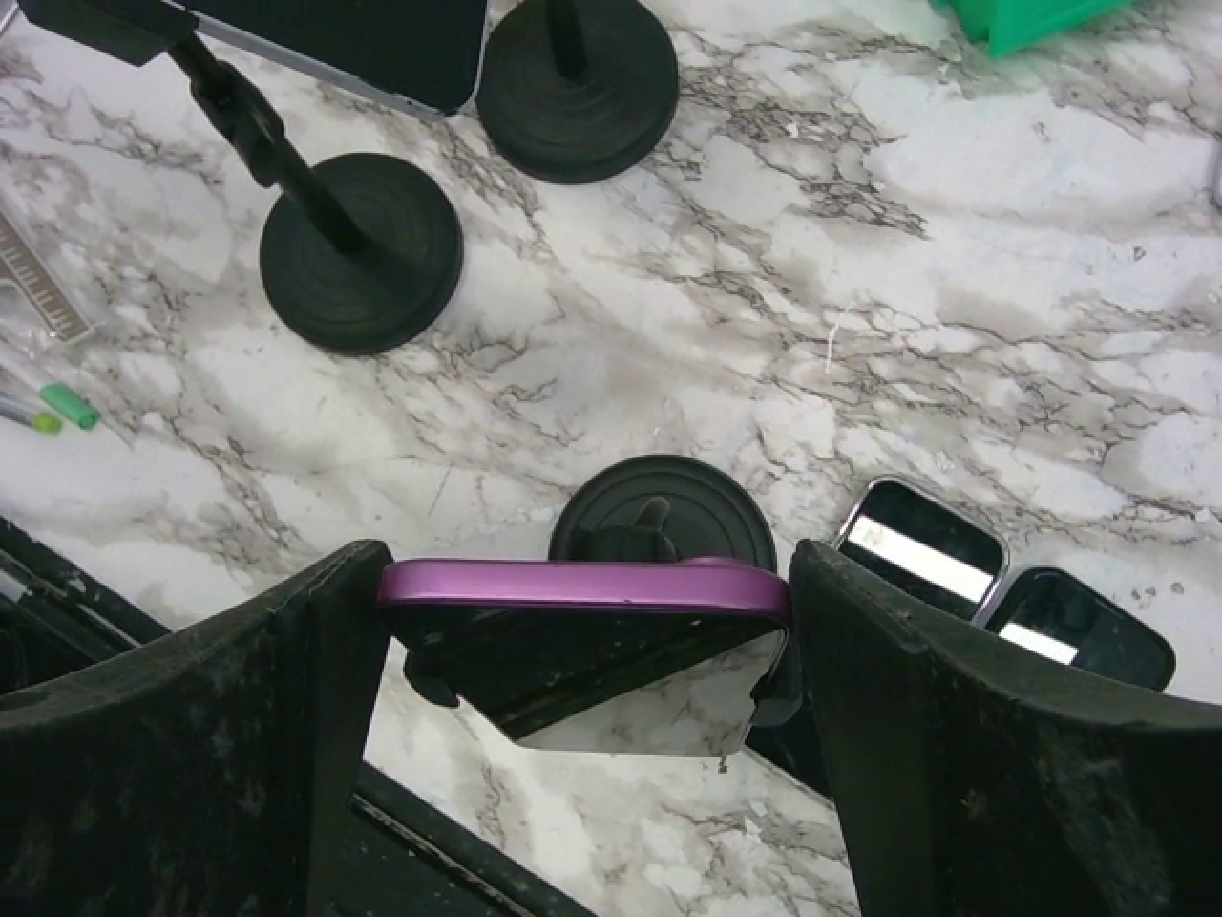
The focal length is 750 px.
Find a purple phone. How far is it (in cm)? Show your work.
Pixel: (583, 658)
Edges: (409, 657), (778, 657)
Span in the image = 778 − 409 = 369 px
Real span ≈ 6.7 cm
Depth = focal length × real span ÷ span in the image = 750 × 6.7 ÷ 369 = 13.6 cm
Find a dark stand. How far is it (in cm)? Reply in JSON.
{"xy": [579, 90], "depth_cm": 39.4}
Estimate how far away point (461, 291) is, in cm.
40.6
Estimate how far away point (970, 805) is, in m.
0.073
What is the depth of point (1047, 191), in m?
0.382
